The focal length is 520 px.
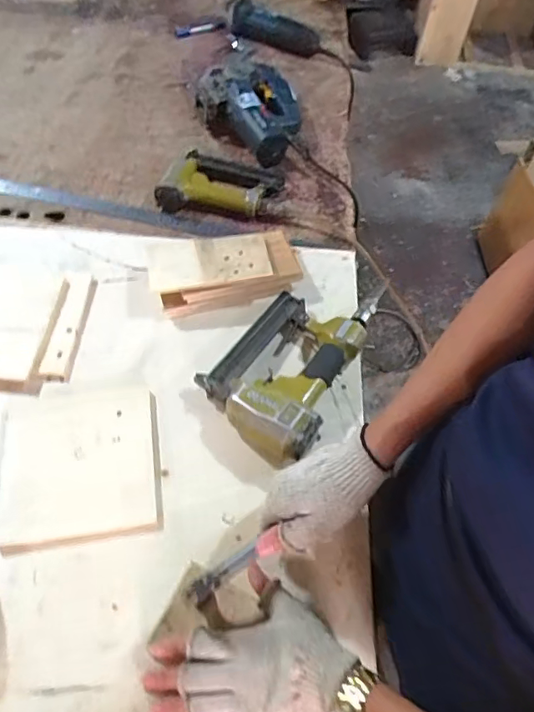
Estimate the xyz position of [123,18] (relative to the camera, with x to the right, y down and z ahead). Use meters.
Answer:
(-0.329, -0.772, 1.188)

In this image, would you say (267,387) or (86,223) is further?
(86,223)

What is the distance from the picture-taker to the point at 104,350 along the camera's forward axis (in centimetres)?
68.8

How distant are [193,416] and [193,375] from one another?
5.8cm

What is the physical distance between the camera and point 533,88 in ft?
7.148

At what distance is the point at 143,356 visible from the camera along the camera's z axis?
68.8cm

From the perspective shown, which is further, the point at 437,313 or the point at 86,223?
the point at 437,313

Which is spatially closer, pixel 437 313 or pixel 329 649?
pixel 329 649

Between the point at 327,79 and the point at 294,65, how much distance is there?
0.273 feet

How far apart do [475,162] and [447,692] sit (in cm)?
220.2

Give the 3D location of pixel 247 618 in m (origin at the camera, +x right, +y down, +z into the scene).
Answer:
(-0.020, 0.265, 0.524)

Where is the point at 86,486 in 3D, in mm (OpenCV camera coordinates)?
(-203, 147, 584)

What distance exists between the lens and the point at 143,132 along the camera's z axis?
98.0cm

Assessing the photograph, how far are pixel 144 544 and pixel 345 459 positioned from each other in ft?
0.798

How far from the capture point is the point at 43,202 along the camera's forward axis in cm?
87.2

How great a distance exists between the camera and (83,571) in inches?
21.53

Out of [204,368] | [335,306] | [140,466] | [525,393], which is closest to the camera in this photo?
[525,393]

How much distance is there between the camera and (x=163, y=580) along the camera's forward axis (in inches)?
21.45

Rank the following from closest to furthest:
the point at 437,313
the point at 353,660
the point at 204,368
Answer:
the point at 353,660, the point at 204,368, the point at 437,313

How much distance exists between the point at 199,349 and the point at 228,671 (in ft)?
1.227

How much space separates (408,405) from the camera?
0.481m

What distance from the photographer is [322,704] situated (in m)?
0.456

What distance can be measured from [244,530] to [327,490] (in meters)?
0.138
